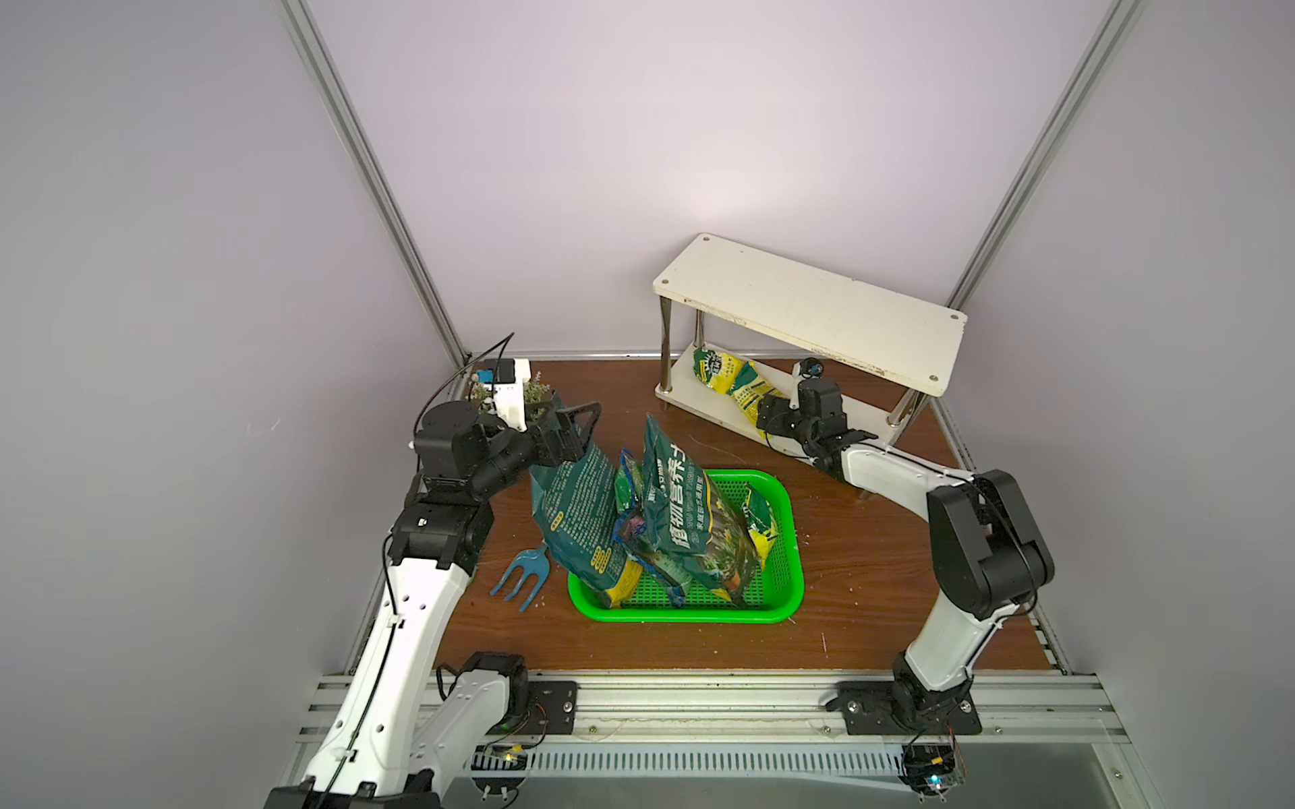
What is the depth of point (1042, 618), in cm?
87.4
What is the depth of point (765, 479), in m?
0.899
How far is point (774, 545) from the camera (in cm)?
85.6
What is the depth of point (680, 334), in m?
1.191
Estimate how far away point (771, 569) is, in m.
0.870
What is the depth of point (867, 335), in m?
0.782
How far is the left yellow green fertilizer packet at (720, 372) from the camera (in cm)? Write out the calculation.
Edges: (691, 363), (749, 380)
Physical span ≈ 12.9 cm
Span in the image = √((749 - 691)² + (380 - 363)²) = 60 px
Focal length ≈ 490 px
Depth = focal length · physical span / span in the image = 490 · 12.9 / 60 = 105.3 cm
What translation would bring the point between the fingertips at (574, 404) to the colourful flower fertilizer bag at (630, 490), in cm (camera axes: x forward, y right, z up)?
8.8, 7.3, -13.9
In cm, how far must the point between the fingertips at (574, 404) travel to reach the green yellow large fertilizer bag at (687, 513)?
23.2
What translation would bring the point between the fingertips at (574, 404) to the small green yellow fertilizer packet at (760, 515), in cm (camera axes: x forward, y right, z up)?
14.9, 29.4, -19.3
